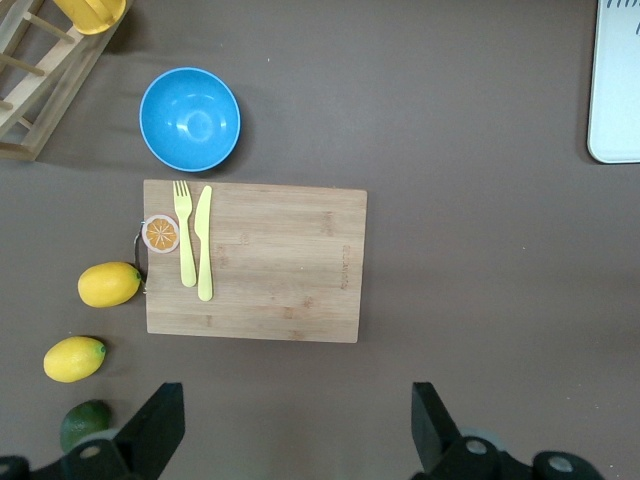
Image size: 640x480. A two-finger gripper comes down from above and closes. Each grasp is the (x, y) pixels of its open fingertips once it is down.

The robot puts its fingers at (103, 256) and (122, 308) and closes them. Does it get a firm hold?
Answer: Yes

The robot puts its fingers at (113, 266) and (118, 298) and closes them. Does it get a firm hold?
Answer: No

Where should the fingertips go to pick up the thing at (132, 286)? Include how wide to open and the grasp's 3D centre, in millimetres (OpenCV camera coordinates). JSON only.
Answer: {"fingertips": [[98, 256], [127, 307]], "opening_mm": 87, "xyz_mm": [-315, 57, 577]}

